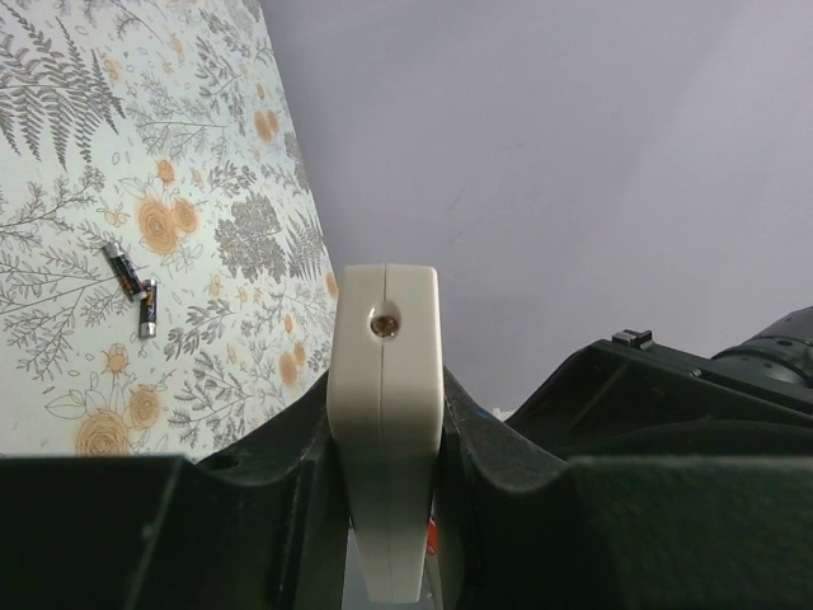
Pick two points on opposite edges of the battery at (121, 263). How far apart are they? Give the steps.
True size: about 4.3 cm
Opposite edges: (110, 241), (139, 299)
Size in the image = sqrt((139 - 110)^2 + (299 - 241)^2) = 65 px
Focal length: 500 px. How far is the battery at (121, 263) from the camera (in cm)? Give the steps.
Distance from the camera = focal length * true size / size in the image = 500 * 4.3 / 65 = 33.1 cm
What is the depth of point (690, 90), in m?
0.660
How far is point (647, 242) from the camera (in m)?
0.716
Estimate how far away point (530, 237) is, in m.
0.746
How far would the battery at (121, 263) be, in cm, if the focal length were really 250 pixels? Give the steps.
Distance from the camera = focal length * true size / size in the image = 250 * 4.3 / 65 = 16.5 cm
